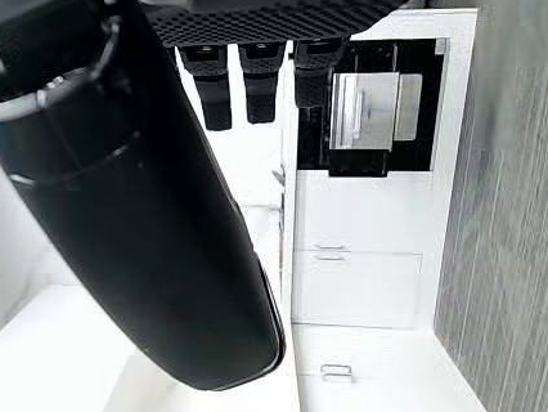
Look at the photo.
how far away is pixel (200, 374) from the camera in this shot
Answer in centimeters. 8.6 cm
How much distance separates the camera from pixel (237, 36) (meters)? 0.085 m
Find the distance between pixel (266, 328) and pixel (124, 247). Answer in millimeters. 41 mm
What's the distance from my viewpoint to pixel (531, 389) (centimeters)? 151.5 cm
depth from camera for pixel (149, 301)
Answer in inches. 2.8 in
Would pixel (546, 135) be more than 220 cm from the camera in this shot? no
